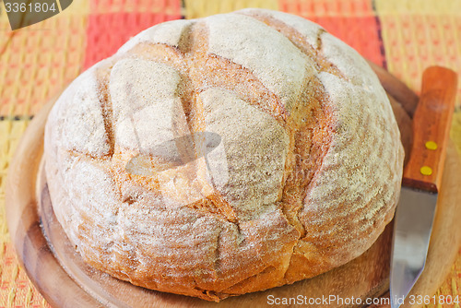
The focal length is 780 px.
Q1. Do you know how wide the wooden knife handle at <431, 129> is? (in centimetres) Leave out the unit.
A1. 2.7

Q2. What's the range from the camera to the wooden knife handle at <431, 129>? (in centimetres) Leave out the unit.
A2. 57.5

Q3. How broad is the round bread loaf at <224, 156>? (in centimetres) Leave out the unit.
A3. 22.0

